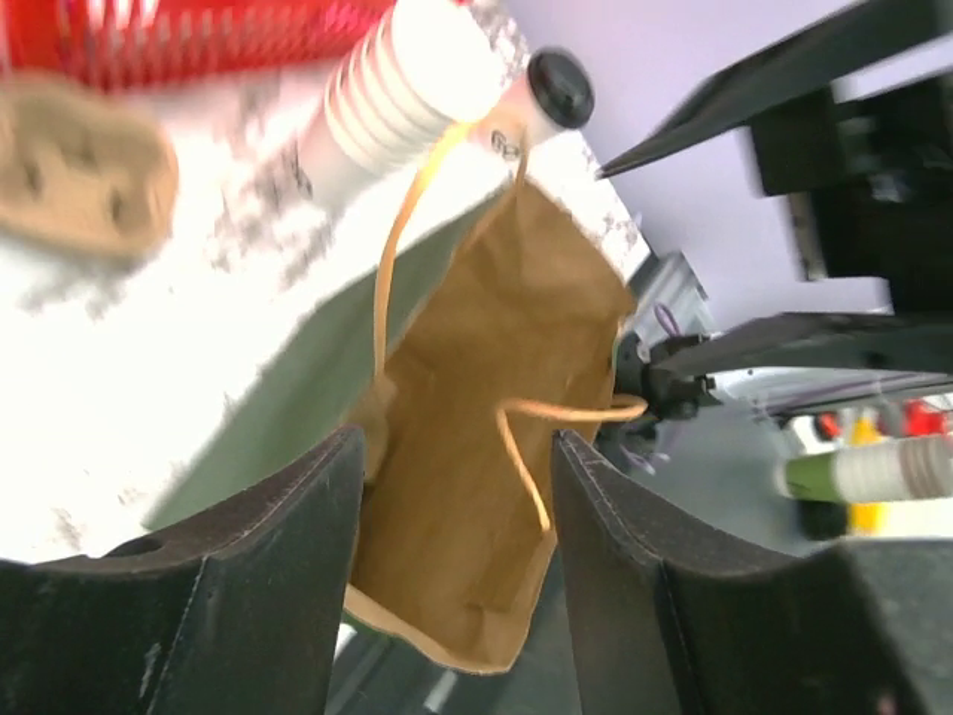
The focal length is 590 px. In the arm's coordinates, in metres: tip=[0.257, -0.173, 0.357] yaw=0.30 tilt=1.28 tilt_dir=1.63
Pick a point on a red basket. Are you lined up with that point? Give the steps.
Red basket: at (107, 43)
Where the gripper would land if lowered straight down: (168, 511)
Offset right in the picture ≈ -0.095 m
Offset up in the picture ≈ 0.274 m
Picture right, in the arm's axes = (cos(yaw), sin(yaw)) = (cos(0.30), sin(0.30)) = (0.955, 0.296)
Picture up, in the arm's axes = (-sin(yaw), cos(yaw)) = (-0.296, 0.955)
Move = offset right · picture right + offset up · picture up = -0.095 · (0.955, 0.296) + 0.274 · (-0.296, 0.955) = (-0.172, 0.234) m
Target = tip + move = (0.257, -0.173) + (-0.172, 0.234) = (0.085, 0.061) m
Length of the move = √((-0.172)² + 0.234²) = 0.290 m
Lined up (within 0.02 m)? 0.290 ≥ 0.02, so no
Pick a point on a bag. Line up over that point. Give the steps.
Bag: at (511, 341)
Where the gripper would land if lowered straight down: (168, 511)
Offset right in the picture ≈ 0.163 m
Offset up in the picture ≈ 0.111 m
Picture right, in the arm's axes = (cos(yaw), sin(yaw)) = (cos(0.30), sin(0.30)) = (0.955, 0.296)
Picture up, in the arm's axes = (-sin(yaw), cos(yaw)) = (-0.296, 0.955)
Move = offset right · picture right + offset up · picture up = 0.163 · (0.955, 0.296) + 0.111 · (-0.296, 0.955) = (0.123, 0.154) m
Target = tip + move = (0.257, -0.173) + (0.123, 0.154) = (0.380, -0.019) m
Length of the move = √(0.123² + 0.154²) = 0.197 m
Lined up already (within 0.02 m)? 0.197 ≥ 0.02, so no
